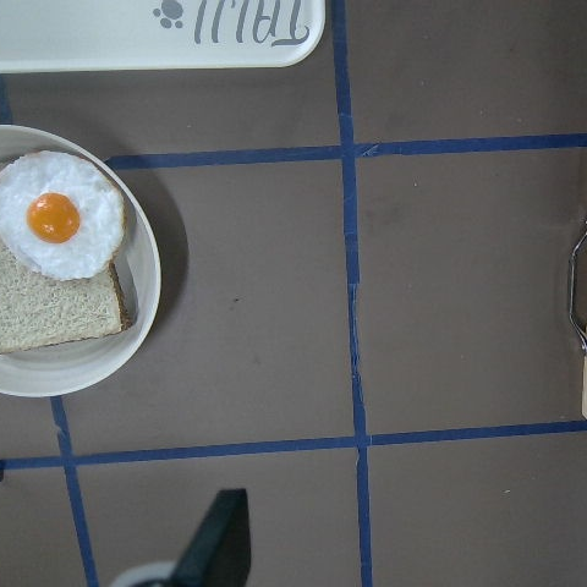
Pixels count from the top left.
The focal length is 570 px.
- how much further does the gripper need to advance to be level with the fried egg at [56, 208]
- around 24.4 cm
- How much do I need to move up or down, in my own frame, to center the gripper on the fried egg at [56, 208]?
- 9.0 cm up
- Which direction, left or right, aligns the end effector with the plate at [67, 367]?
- left
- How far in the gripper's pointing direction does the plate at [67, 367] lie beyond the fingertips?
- around 27.5 cm
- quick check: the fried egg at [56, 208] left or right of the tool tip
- left
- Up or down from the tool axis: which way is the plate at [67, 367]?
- down
